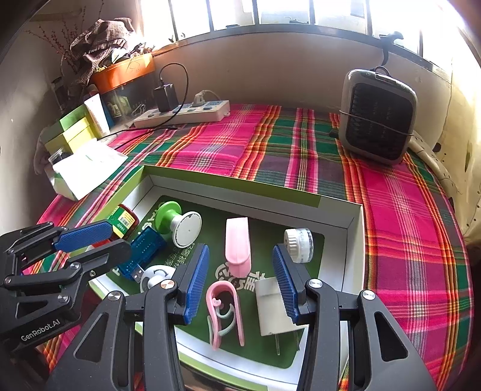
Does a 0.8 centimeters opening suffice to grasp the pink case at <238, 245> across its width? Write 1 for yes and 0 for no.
0
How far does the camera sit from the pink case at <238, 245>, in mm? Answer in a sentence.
The pink case at <238, 245> appears at a camera distance of 132 millimeters.
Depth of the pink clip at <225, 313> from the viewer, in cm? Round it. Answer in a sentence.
The pink clip at <225, 313> has a depth from the camera of 11 centimeters.
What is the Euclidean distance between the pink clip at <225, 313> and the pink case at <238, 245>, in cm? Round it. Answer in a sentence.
A straight line from the pink clip at <225, 313> to the pink case at <238, 245> would be 5 centimeters long.
